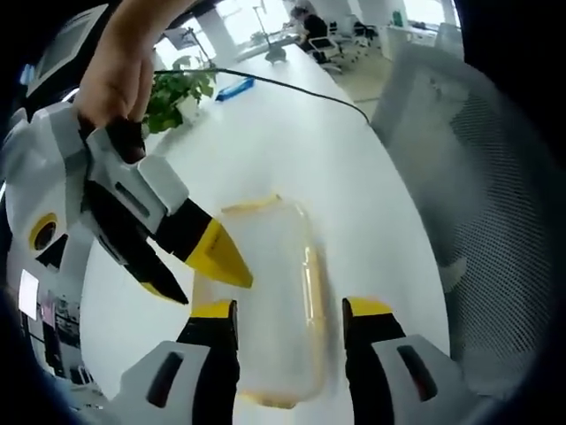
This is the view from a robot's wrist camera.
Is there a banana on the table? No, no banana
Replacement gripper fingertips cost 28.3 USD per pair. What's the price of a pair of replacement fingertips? 28.3 USD
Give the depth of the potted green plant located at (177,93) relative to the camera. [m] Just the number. 0.474
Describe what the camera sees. A fisheye view of a white office table with yellow-tipped grippers over a yellow-edged rectangular area, a green plant and a blue item further back, and a mesh chair on the right.
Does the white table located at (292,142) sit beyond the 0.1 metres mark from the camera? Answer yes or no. yes
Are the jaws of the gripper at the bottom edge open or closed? Open
